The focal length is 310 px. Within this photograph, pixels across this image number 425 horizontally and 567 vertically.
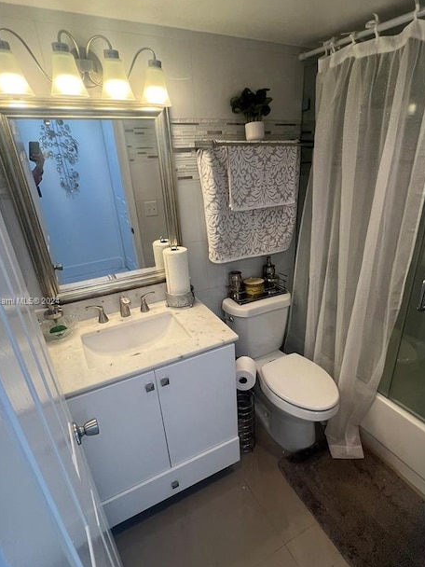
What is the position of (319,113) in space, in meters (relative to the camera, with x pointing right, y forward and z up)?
(0.52, 1.52, 0.81)

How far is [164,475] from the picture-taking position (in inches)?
54.5

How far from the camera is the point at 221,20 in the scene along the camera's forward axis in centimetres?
137

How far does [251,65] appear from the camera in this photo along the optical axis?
162cm

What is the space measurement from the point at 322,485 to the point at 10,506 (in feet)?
5.42

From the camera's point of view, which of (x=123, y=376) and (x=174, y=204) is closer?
(x=123, y=376)

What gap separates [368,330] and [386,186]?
66 centimetres

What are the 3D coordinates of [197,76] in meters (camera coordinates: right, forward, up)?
(-0.06, 1.52, 0.95)

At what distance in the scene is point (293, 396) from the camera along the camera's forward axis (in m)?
1.48

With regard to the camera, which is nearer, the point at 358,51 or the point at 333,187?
the point at 358,51

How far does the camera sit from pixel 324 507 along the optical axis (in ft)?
4.56

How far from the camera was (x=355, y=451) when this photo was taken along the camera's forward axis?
1622mm

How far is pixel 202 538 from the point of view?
1.35 meters

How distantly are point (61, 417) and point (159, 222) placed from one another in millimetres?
1043

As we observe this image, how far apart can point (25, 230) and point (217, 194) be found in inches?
33.2

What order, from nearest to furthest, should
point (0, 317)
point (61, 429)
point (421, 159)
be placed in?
point (0, 317)
point (61, 429)
point (421, 159)

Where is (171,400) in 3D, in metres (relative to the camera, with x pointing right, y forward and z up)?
(-0.16, 1.29, -0.49)

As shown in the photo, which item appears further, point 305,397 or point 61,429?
point 305,397

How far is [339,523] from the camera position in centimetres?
132

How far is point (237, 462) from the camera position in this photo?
1645 millimetres

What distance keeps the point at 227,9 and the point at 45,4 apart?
2.12 ft

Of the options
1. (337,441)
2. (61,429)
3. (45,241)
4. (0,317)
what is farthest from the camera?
(337,441)

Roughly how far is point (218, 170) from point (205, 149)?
107mm
